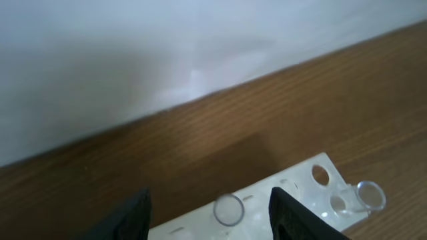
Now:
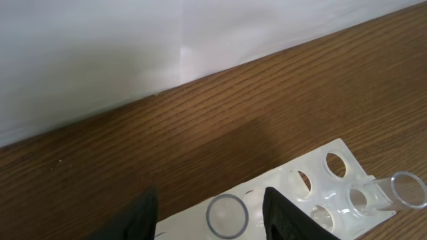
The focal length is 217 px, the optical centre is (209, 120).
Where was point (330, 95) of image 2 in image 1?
[324, 111]
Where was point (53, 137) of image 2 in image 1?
[79, 147]
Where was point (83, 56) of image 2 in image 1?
[111, 81]
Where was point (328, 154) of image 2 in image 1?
[314, 165]
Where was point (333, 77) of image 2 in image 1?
[327, 94]
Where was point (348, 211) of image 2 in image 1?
[327, 214]
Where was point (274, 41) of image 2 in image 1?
[273, 63]
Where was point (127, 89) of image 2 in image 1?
[143, 106]
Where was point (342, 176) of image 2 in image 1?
[325, 184]
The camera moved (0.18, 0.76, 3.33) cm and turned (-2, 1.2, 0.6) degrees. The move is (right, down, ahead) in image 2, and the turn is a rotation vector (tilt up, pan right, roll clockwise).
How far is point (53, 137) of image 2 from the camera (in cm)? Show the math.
Match in image 1: (79, 147)
Lens distortion: small
With the camera's turn undone = (79, 147) rotated by (2, -1.2, -0.6) degrees = (74, 141)
Disparity in x = 74 - 53 = 21 px
Pixels from centre = 74 - 209 = -135 px
Depth = (focal length × move right - pixels from centre × move ahead) / disparity = (217 × 0.18 - (-135) × 3.33) / 21 = (39.06 - (-449.55)) / 21 = 488.61 / 21 = 23.3 cm
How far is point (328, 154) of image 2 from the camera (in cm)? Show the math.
Match in image 1: (314, 165)
Lens distortion: small
With the camera's turn undone = (314, 165) rotated by (2, -1.2, -0.6) degrees = (308, 156)
Disparity in x = 308 - 328 = -20 px
Pixels from centre = 308 - 209 = 99 px
Depth = (focal length × move right - pixels from centre × move ahead) / disparity = (217 × 0.18 - 99 × 3.33) / (-20) = (39.06 - 329.67) / (-20) = -290.61 / (-20) = 14.5 cm
